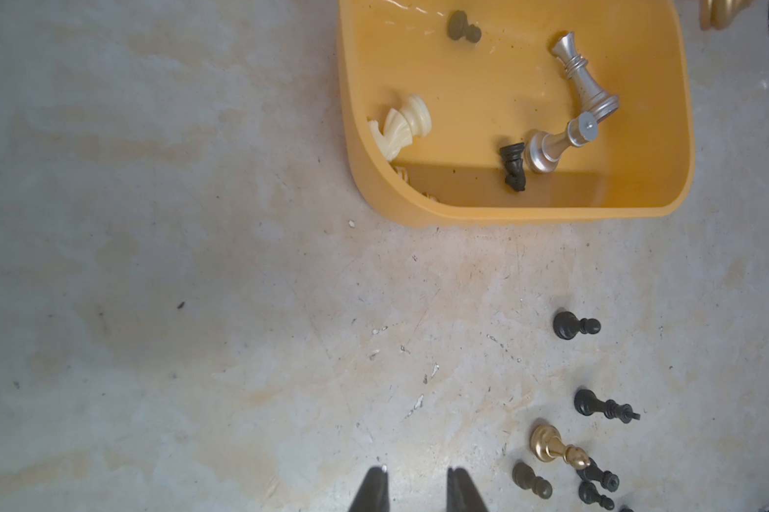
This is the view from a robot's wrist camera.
Prompt: After a 30cm push forward along its pointing axis, is the end effector still shy of the small black pawn near 568,327?
Response: no

Prompt: sideways offset the small black pawn near 568,327 vs gripper
Response: right 12.4cm

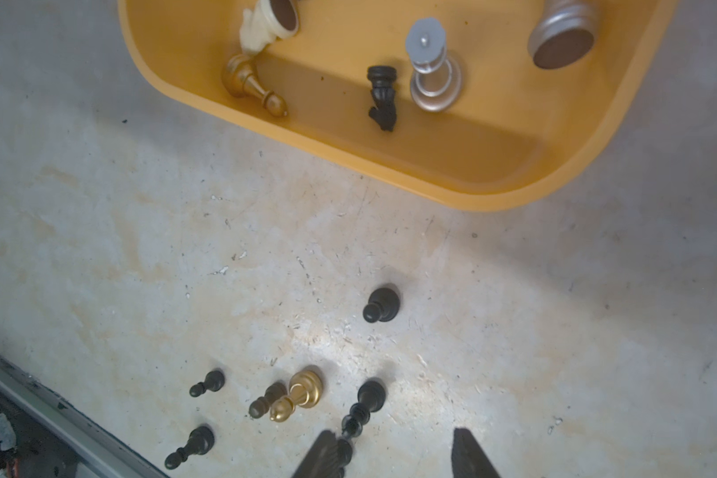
Prompt: After a 20cm push forward along its pointing axis, is the end effector still shy of the black pawn near 201,440?
Response: no

Prompt: sideways offset the black pawn near 201,440 vs gripper
Response: left 16.1cm

